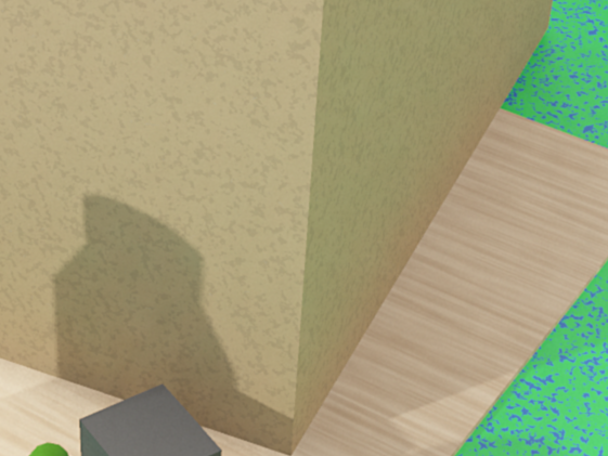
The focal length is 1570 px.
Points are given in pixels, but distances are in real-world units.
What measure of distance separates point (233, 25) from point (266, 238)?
0.220 ft

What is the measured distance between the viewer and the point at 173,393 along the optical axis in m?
0.495

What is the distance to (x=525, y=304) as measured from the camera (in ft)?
1.820

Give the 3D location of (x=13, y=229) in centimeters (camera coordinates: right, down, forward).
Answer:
(-8.9, 0.0, 48.2)

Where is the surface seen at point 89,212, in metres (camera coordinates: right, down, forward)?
(-0.063, -0.004, 0.465)

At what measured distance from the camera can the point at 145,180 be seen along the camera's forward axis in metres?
0.449

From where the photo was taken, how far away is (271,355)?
468mm

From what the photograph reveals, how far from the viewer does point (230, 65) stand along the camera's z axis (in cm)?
41.4

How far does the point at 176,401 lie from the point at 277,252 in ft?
0.185

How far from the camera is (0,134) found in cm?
46.1

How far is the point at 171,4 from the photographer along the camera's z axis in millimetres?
411

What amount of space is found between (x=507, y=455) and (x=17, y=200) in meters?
0.173

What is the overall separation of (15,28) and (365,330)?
17.0cm

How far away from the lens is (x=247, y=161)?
16.94 inches

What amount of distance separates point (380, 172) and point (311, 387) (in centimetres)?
7.1

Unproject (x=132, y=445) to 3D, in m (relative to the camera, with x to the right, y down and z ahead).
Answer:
(-0.049, 0.062, 0.447)

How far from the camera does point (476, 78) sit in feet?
1.949

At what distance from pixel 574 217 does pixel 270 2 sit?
9.28 inches
